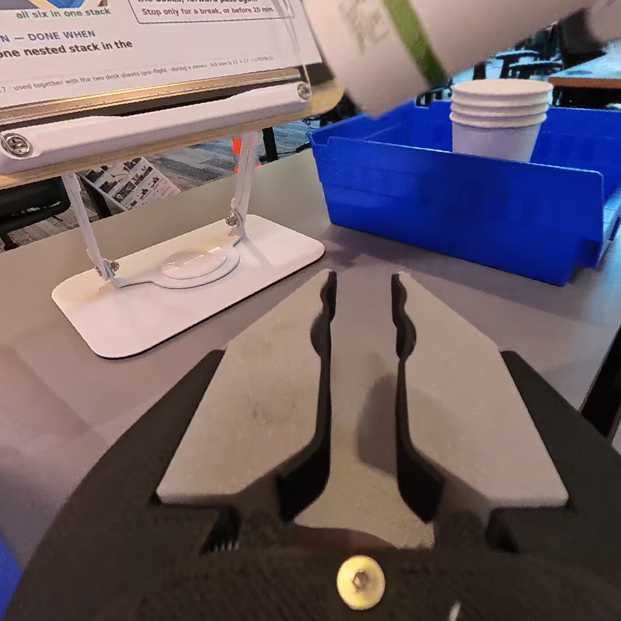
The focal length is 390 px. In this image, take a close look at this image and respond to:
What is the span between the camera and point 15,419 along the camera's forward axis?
0.282 meters

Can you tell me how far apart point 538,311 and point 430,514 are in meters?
0.273

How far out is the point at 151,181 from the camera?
2.305 m

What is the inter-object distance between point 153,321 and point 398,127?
1.275 feet

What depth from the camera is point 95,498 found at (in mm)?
69

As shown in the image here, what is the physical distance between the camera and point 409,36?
0.504ft

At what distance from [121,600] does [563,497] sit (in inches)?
2.59

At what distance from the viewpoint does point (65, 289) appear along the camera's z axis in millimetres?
407

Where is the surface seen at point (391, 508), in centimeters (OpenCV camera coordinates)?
(4.2, 9.8, 18.9)

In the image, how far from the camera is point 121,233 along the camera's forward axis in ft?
1.683

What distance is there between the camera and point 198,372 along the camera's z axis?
92mm

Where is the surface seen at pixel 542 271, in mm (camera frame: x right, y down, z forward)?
(202, -33, 310)

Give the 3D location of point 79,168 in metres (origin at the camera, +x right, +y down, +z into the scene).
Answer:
(-0.136, -0.086, 0.262)

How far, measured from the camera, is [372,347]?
28.4 centimetres

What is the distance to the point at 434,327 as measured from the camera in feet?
0.322
